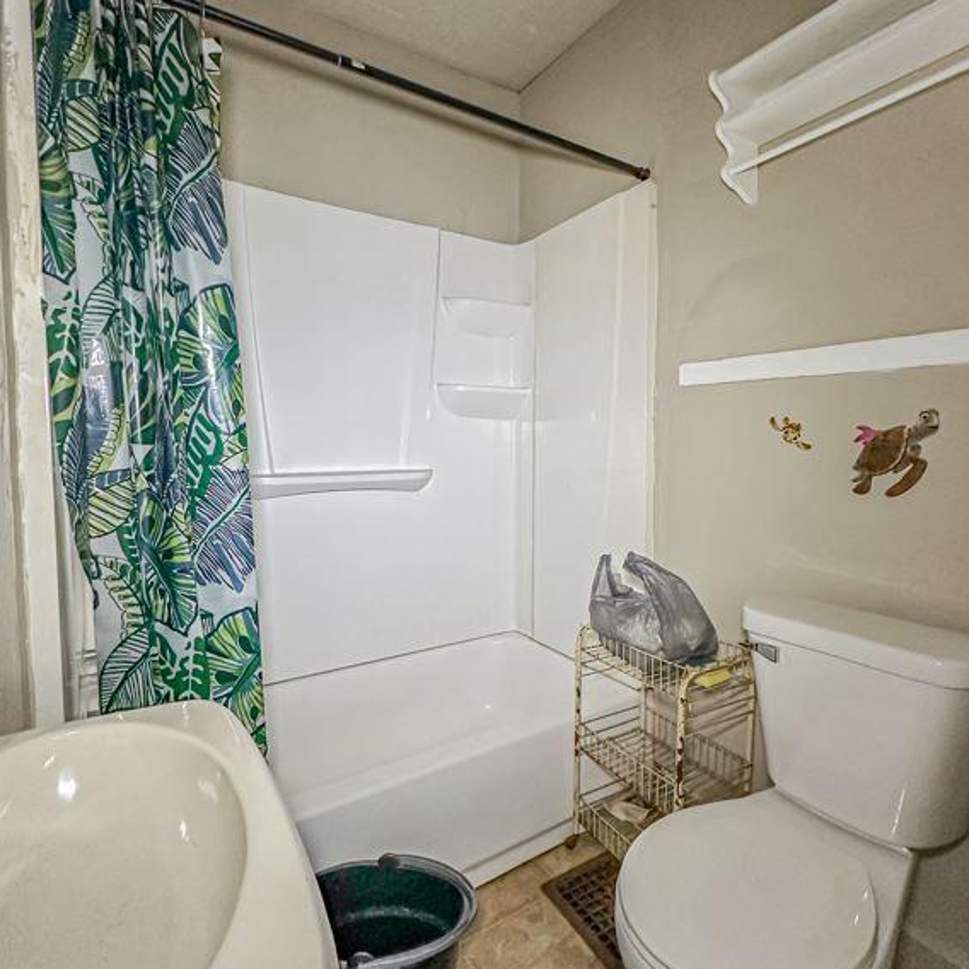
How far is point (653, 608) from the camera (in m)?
1.496
